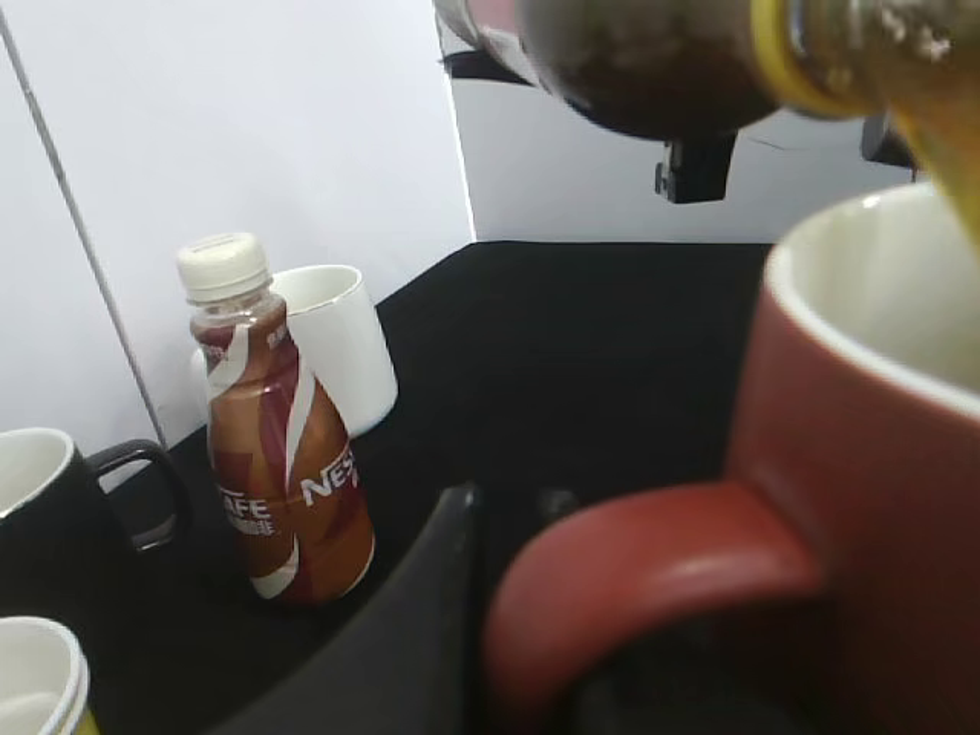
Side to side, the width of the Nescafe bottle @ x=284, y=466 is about 5.1 cm.
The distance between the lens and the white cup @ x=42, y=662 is 23.2 cm.
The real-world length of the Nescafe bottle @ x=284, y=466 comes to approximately 16.1 cm.
